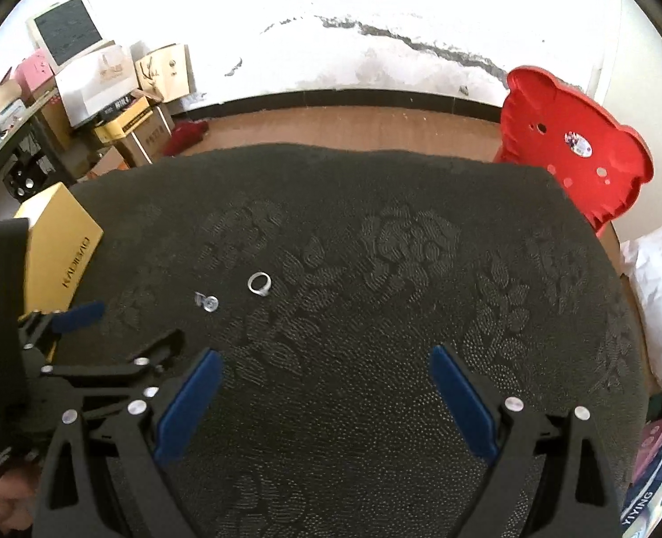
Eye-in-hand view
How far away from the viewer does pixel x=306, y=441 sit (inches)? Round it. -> 6 inches.
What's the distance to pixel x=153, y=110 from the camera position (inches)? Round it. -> 42 inches.
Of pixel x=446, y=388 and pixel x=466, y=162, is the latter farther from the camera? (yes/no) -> Yes.
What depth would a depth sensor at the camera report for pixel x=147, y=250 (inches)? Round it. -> 10 inches.
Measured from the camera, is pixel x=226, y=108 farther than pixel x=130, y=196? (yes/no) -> Yes.
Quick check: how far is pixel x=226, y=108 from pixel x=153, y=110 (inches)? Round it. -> 18 inches.
